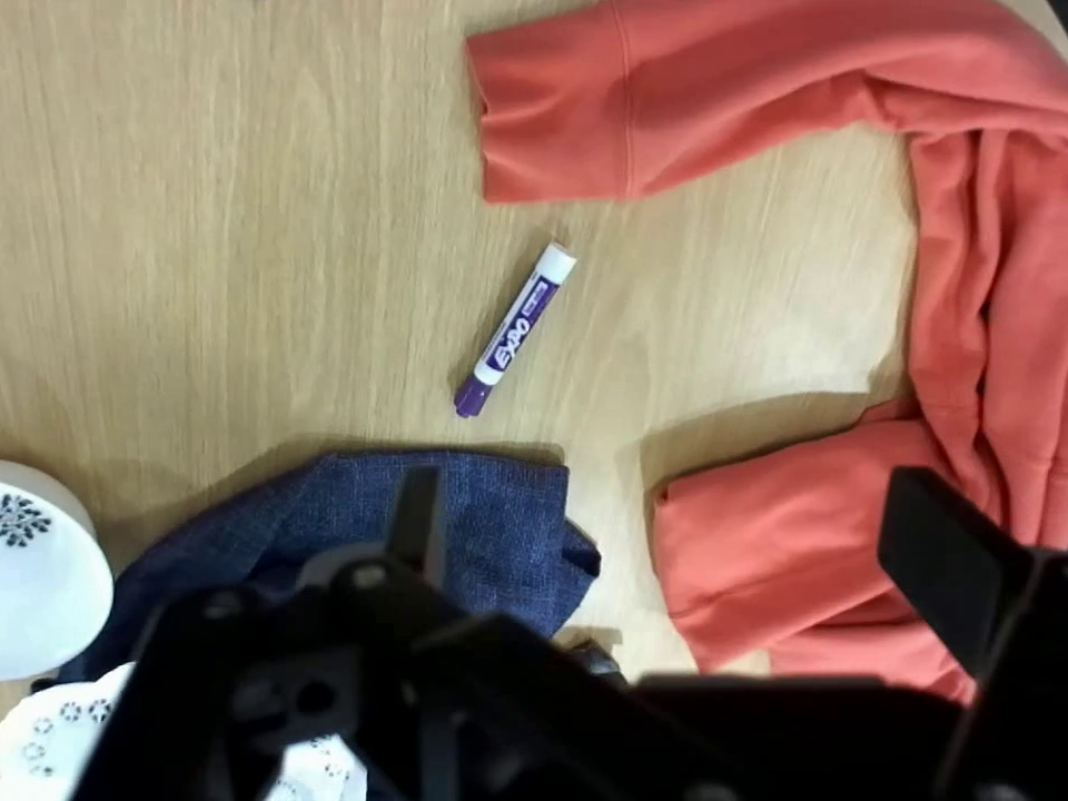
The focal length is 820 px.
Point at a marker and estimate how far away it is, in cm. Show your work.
Position in the image: (557, 263)
Opposite edges: (458, 415), (564, 250)
Apparent size = √((564 − 458)² + (415 − 250)²) = 196 px
True size ≈ 11.7 cm
Distance from the camera = focal length × true size ÷ apparent size = 820 × 11.7 ÷ 196 = 48.9 cm
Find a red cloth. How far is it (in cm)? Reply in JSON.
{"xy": [641, 90], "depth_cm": 41.6}
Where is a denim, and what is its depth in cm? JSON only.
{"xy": [523, 560], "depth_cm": 55.6}
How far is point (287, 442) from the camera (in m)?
0.504
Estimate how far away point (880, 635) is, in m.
0.575
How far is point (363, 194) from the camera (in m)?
0.438
